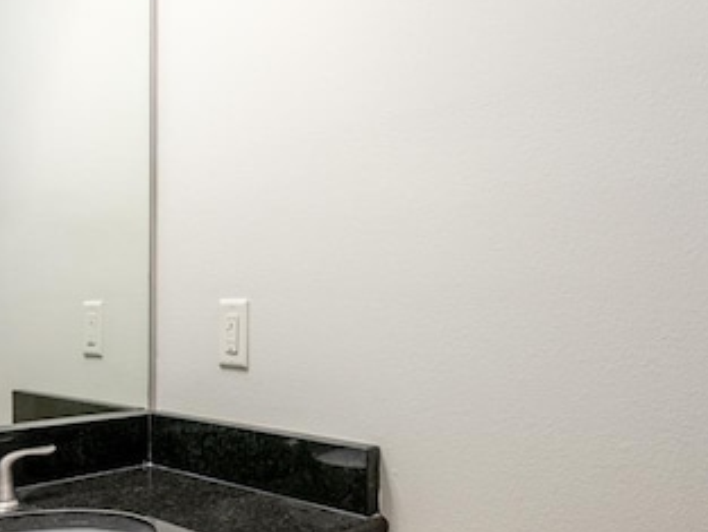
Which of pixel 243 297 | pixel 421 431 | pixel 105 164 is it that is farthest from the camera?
pixel 105 164

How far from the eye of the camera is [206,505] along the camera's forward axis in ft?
3.49

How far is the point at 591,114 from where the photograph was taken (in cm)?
85

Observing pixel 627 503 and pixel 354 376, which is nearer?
pixel 627 503

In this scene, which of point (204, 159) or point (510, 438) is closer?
point (510, 438)

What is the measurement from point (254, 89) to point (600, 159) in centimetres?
61

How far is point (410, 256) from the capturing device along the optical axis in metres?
1.00

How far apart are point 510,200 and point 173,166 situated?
28.0 inches

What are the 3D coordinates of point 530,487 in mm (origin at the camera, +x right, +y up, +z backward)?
(218, -275, -868)

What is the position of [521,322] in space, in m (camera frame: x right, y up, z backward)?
(0.21, -0.07, -0.89)

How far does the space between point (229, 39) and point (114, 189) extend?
0.39m

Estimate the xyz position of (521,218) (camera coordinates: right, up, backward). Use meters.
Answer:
(0.21, 0.06, -0.90)

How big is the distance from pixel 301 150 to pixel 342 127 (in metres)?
0.08

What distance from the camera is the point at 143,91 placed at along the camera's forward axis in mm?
1413

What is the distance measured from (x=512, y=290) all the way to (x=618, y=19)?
337mm

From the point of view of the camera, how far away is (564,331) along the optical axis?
856 mm

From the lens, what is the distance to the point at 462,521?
930mm

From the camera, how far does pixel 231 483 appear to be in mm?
1187

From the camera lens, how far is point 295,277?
113 centimetres

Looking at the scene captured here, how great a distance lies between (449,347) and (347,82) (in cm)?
43

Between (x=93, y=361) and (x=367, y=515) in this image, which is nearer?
(x=367, y=515)

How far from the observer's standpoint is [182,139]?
1341 mm

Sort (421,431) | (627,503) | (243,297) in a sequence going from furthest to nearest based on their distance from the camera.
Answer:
(243,297) > (421,431) > (627,503)
